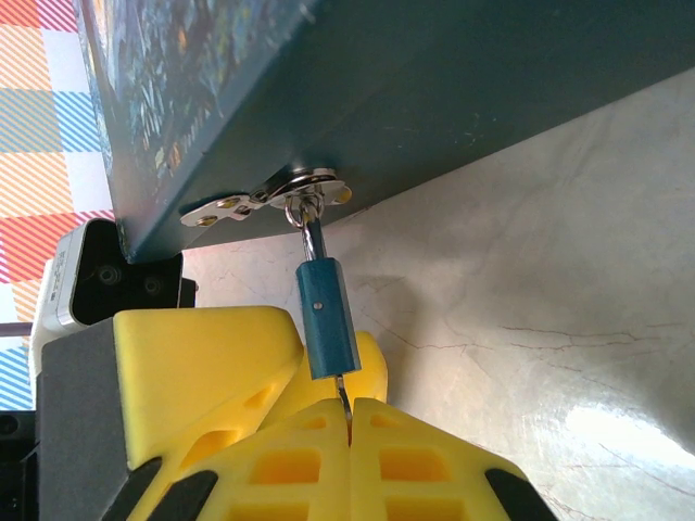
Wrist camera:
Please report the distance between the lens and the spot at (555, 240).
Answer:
95 millimeters.
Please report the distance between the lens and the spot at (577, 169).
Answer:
89 millimeters.
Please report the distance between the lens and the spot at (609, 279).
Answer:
87 millimeters.
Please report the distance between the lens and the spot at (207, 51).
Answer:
60 millimeters.
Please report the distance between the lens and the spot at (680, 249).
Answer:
76 millimeters.
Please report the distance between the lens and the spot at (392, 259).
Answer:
144 millimeters.
